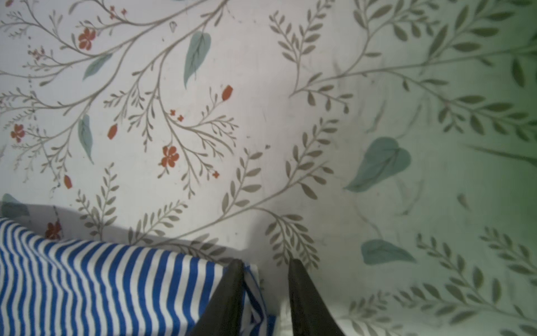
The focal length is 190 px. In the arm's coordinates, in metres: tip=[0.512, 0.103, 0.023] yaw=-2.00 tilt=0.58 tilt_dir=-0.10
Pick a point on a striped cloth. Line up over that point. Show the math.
Striped cloth: pixel (101, 276)
Where the gripper would land: (269, 266)
Gap right in the image ≈ -0.102 m
Gap up in the image ≈ -0.012 m
Image right, in the arm's axes = (cos(yaw), sin(yaw)) = (cos(-2.00), sin(-2.00)) = (-0.416, -0.909)
Image up, in the arm's axes = (-sin(yaw), cos(yaw)) = (0.909, -0.416)
Move = gap right × image right + gap up × image up = -0.102 × (-0.416, -0.909) + (-0.012) × (0.909, -0.416) = (0.032, 0.098) m
Goal = tip + move = (0.512, 0.103) + (0.032, 0.098) = (0.544, 0.201) m
Distance to move = √(0.032² + 0.098²) = 0.103 m
Already lined up (within 0.02 m)? 0.103 ≥ 0.02, so no
